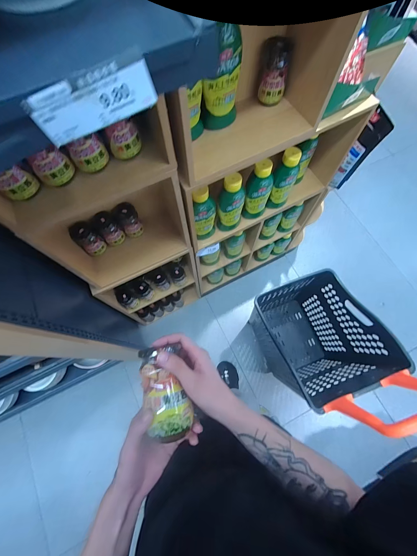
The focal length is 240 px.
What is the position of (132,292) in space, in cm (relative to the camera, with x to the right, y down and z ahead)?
(-33.5, 6.5, 106.7)

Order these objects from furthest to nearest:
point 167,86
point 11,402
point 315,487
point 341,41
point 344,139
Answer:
1. point 11,402
2. point 344,139
3. point 341,41
4. point 315,487
5. point 167,86

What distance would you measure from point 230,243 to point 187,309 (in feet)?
2.076

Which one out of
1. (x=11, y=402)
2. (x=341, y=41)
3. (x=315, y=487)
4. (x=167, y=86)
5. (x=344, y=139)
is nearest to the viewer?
(x=167, y=86)

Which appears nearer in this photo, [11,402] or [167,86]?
[167,86]

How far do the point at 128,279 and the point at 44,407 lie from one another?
1.069 meters

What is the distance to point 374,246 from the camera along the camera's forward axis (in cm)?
170.5

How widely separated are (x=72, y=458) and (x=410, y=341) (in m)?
2.243

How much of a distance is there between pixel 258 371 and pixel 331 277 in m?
0.696

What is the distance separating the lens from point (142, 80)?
0.680ft

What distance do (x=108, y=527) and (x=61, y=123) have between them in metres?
0.468

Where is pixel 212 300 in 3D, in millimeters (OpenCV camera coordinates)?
(23, 144, 1565)

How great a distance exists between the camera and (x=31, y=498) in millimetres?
1625

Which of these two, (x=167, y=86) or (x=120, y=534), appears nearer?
(x=167, y=86)

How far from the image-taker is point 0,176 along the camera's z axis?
1.378 ft

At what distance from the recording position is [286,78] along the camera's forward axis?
2.057 feet

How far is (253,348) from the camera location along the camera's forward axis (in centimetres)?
147.3

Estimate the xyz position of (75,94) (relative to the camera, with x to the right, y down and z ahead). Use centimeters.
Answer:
(-10.7, -14.7, 19.4)

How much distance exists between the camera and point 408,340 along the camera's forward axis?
1.557 meters

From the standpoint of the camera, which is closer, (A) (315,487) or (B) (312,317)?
(A) (315,487)

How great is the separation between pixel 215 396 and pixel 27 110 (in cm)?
37.0

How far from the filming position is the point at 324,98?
1.908 feet

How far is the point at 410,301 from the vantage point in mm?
1534
